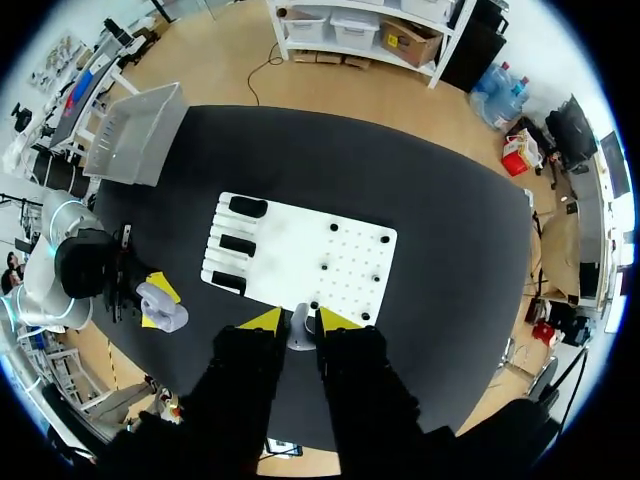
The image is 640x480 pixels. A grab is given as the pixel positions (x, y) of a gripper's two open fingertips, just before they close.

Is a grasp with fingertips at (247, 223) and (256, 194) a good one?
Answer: Yes

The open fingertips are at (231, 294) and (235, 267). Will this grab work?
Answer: Yes

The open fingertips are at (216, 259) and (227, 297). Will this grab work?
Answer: Yes

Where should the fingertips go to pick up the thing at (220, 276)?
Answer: [[231, 293], [236, 268]]

